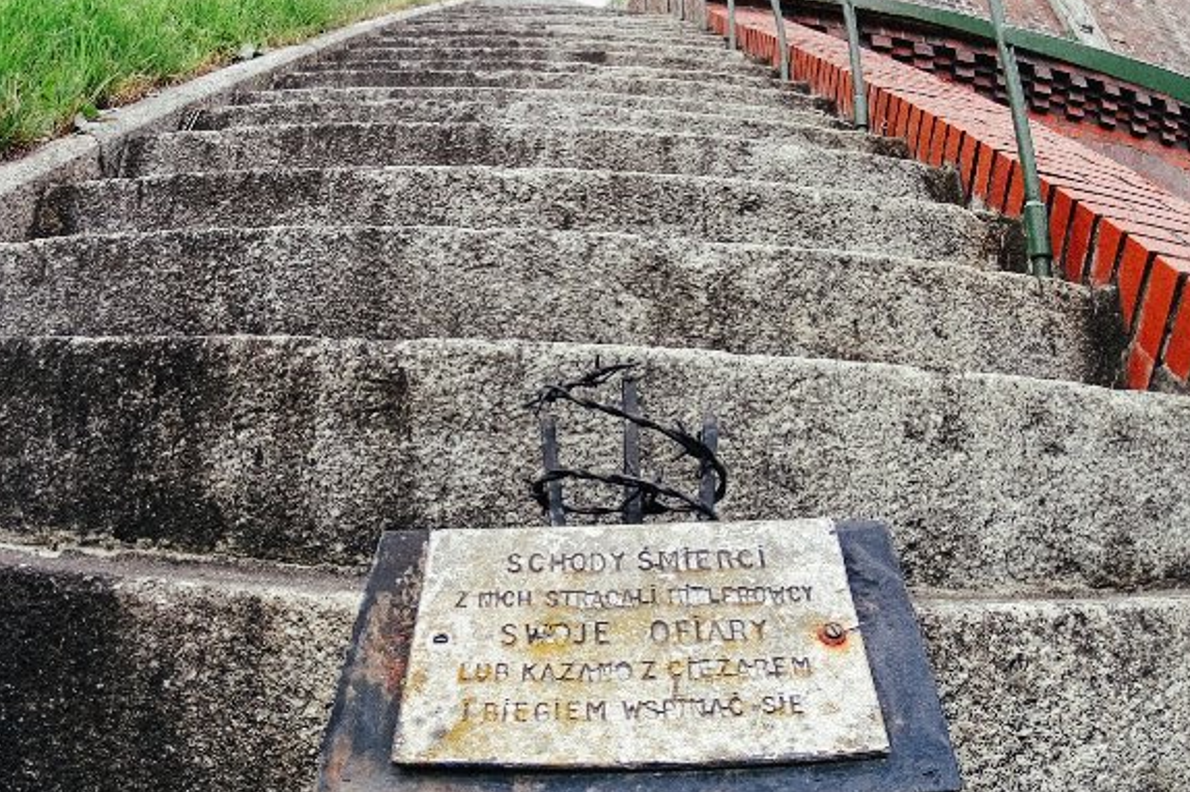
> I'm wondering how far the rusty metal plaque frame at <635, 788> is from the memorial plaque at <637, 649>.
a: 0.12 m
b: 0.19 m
a
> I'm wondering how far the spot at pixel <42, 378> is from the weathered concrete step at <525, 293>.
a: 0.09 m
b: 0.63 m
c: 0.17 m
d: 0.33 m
b
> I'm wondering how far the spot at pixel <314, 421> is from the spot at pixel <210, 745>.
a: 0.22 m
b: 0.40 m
b
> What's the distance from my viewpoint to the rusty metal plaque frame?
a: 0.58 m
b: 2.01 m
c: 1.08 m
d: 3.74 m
c
